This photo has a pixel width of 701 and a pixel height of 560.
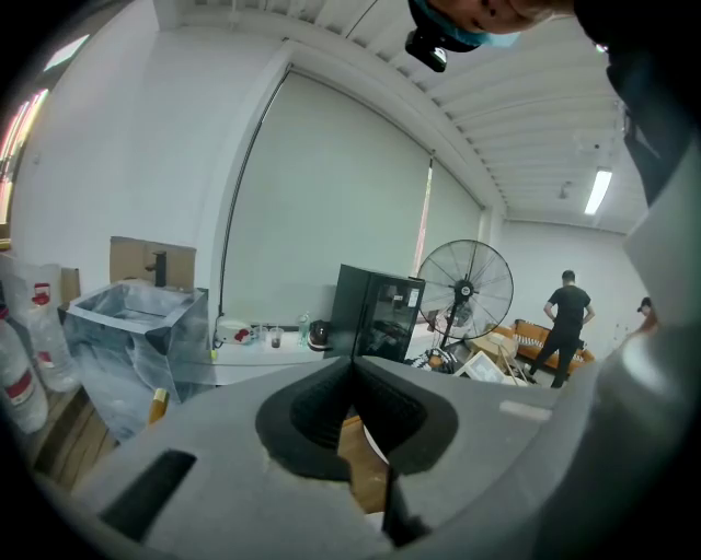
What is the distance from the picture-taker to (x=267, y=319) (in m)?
1.153

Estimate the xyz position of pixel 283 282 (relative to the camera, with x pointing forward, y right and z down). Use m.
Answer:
(1.162, -0.497, 0.051)

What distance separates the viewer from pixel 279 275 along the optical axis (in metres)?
1.141

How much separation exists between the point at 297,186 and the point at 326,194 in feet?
0.760

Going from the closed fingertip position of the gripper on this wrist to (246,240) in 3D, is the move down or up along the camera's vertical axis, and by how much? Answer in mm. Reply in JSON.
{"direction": "up", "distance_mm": 294}

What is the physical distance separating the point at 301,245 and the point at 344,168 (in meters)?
0.724

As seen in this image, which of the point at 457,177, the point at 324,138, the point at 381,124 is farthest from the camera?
the point at 457,177

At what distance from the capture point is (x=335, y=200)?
4.067 feet

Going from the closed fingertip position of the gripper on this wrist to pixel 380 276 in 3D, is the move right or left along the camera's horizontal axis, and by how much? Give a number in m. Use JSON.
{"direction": "right", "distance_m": 0.135}

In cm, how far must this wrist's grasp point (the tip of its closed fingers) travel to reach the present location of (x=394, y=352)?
97.8

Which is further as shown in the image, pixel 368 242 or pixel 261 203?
pixel 368 242

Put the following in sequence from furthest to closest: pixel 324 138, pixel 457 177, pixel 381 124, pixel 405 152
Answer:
1. pixel 457 177
2. pixel 405 152
3. pixel 381 124
4. pixel 324 138

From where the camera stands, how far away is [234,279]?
3.274 feet

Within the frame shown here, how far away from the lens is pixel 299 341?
3.898 ft

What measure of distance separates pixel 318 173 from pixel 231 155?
24.59 inches

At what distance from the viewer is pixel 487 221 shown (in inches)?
100.72

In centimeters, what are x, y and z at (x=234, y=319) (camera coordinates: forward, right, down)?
(94.9, -76.9, 29.4)

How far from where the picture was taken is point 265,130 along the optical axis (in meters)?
0.879

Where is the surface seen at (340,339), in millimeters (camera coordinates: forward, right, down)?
(999, -68, 402)

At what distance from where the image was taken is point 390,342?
0.917 m

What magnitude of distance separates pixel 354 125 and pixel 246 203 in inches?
45.22

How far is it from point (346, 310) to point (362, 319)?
0.577 feet

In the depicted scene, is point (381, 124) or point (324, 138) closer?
point (324, 138)

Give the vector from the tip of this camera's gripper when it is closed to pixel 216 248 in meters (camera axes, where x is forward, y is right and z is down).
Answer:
(0.677, -0.776, -0.208)

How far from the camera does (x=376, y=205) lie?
142.2cm

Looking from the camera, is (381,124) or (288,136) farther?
(381,124)

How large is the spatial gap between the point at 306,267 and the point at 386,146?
1.400 m
